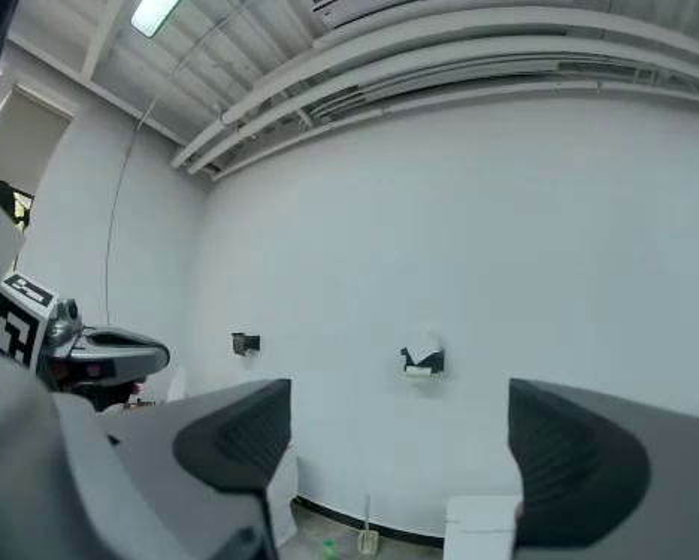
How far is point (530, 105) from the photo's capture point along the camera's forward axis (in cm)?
76.4

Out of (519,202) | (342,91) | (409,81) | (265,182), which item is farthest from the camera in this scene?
(265,182)

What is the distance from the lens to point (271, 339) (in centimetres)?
133.4

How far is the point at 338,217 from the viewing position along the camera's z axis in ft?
4.06

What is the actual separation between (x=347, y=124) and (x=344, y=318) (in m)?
1.28

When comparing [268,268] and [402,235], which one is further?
[268,268]

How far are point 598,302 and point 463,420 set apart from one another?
72.0 cm

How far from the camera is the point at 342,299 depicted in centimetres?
112.6

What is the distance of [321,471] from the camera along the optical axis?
1.01 metres

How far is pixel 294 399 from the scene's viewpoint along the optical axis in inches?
46.22

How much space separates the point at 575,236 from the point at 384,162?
3.354ft

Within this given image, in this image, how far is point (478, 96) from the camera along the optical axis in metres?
0.93

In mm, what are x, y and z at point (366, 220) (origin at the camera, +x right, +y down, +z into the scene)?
(84, -309, 1140)

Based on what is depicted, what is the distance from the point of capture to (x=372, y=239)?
3.612 feet

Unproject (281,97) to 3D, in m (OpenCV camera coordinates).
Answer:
(-0.506, -1.201, 1.269)

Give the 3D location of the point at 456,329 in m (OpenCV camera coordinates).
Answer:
(0.424, 0.204, 0.828)

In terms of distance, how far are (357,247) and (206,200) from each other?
2000mm

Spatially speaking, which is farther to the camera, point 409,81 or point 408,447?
point 409,81

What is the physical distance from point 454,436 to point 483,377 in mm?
281

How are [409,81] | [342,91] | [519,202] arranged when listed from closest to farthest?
[519,202] → [409,81] → [342,91]

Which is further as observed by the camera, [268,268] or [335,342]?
[268,268]

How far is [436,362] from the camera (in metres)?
0.79

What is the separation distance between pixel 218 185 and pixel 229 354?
5.406ft
